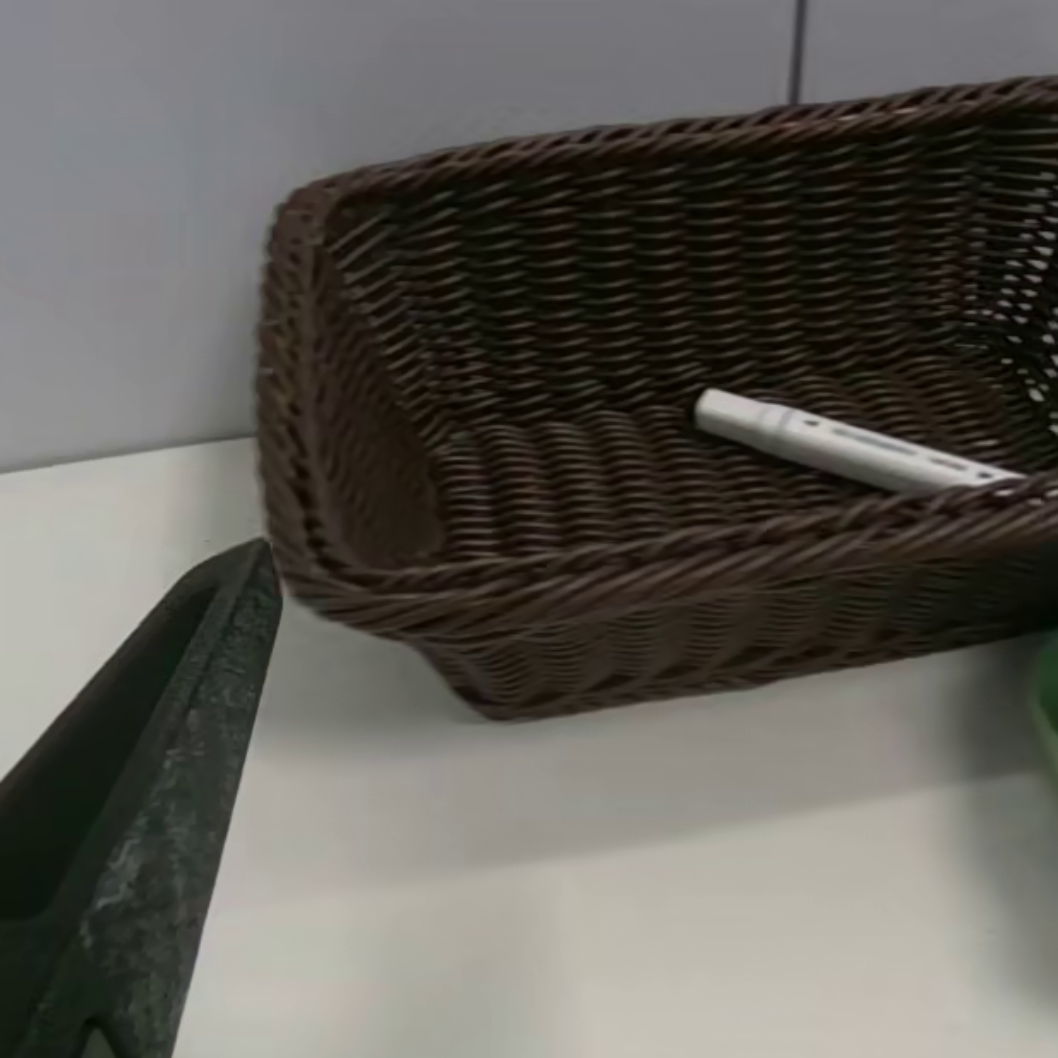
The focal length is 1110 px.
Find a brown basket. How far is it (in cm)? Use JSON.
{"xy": [964, 264], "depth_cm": 41.9}
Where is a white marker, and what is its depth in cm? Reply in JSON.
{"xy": [827, 444], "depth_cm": 38.4}
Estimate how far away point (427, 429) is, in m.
0.410
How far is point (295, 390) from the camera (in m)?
0.299
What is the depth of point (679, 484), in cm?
39.6
